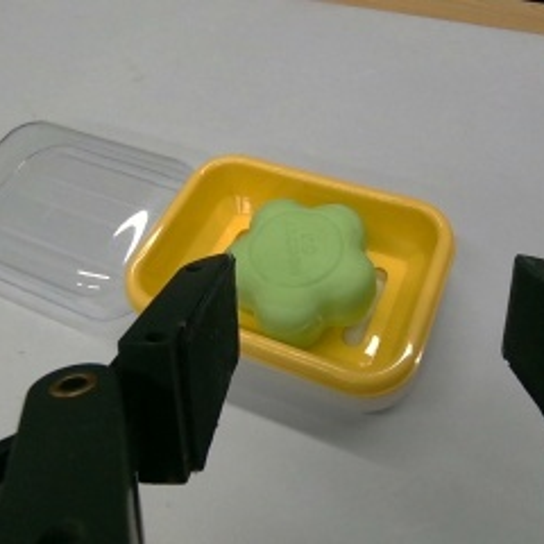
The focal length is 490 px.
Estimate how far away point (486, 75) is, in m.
0.319
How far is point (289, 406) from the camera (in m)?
0.212
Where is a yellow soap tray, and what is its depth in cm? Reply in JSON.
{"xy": [191, 232], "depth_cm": 23.9}
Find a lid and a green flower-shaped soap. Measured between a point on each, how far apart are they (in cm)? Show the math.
Lid: at (41, 221), depth ≈ 27.8 cm
Green flower-shaped soap: at (304, 268), depth ≈ 19.3 cm
Gap in the image plane ≈ 15.6 cm
Depth gap = 27.8 - 19.3 = 8.5 cm
Straight-line distance = √(gap in the image plane² + depth gap²) = √(15.6² + 8.5²) = 17.8 cm
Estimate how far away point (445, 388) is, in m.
0.212
